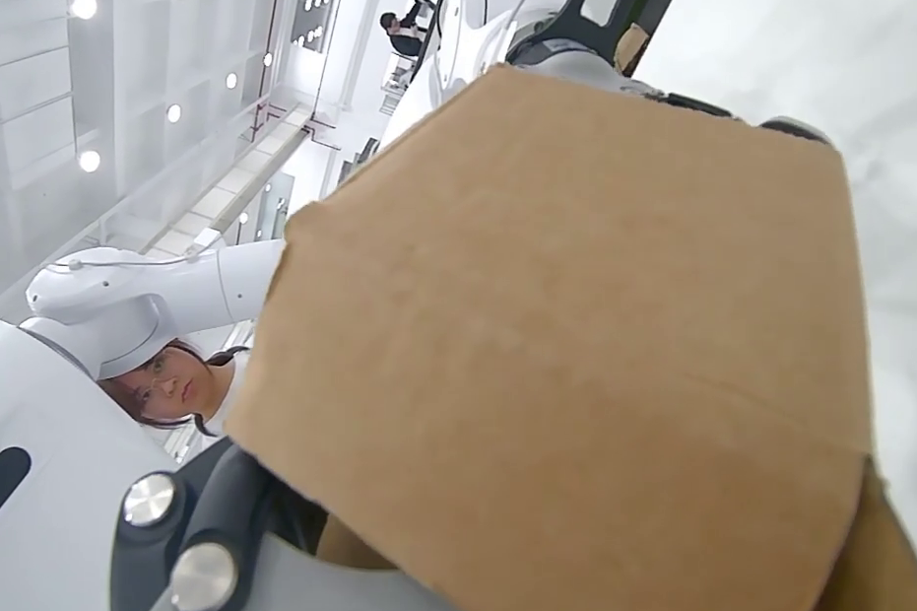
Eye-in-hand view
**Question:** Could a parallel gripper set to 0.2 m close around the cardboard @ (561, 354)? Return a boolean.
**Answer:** True

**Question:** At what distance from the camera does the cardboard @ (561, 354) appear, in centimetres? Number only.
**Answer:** 5.6

